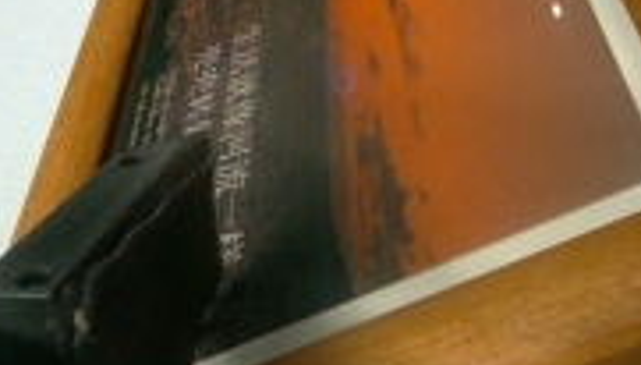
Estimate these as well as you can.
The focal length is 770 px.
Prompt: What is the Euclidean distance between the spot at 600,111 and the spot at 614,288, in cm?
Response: About 2.4 cm.

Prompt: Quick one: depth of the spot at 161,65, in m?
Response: About 0.172 m.

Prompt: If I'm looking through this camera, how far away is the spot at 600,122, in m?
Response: About 0.083 m.

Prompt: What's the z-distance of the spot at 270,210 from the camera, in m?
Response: About 0.109 m.

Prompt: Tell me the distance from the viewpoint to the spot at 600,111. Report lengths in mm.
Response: About 83 mm.

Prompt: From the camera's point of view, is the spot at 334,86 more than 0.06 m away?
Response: Yes.

